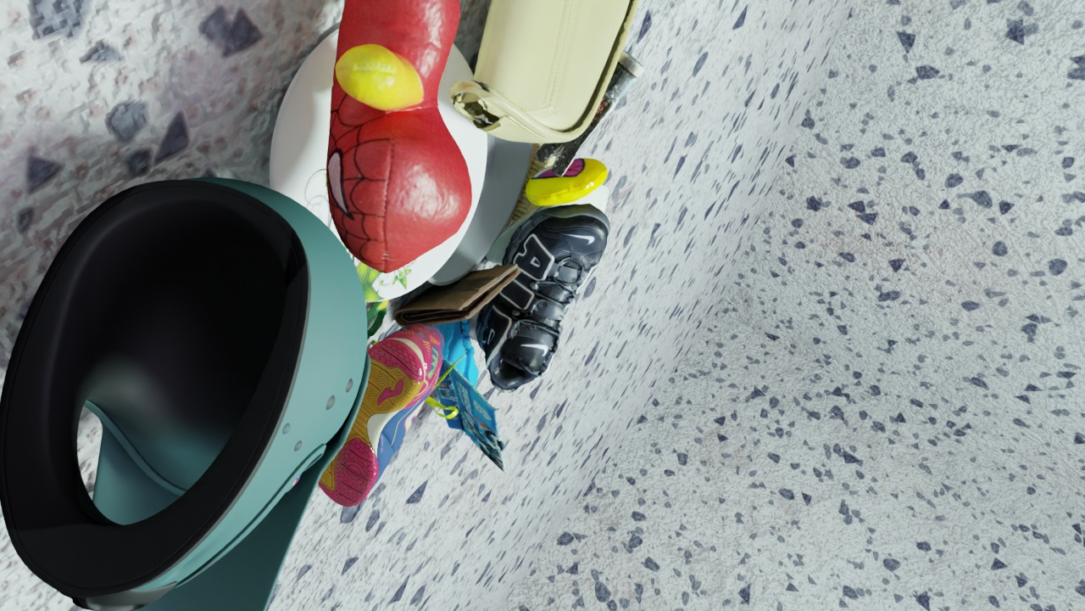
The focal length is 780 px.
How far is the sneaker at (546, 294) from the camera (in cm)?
88.4
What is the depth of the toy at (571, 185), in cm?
85.7
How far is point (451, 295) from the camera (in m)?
0.834
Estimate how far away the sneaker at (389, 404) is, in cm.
84.2
